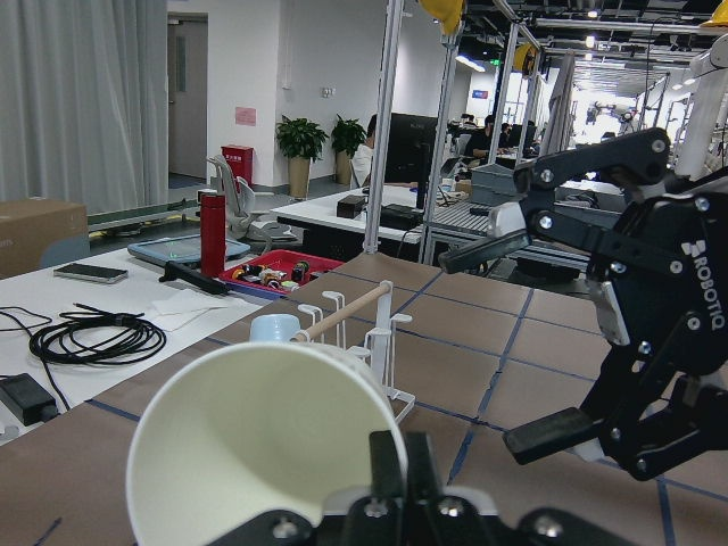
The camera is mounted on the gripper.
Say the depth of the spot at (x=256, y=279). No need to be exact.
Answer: 1.34 m
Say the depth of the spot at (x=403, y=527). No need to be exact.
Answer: 0.12 m
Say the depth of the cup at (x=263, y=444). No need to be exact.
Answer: 0.21 m
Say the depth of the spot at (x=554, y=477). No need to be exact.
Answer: 0.65 m
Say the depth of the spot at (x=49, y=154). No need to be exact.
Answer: 3.61 m
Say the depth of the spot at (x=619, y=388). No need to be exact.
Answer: 0.23 m
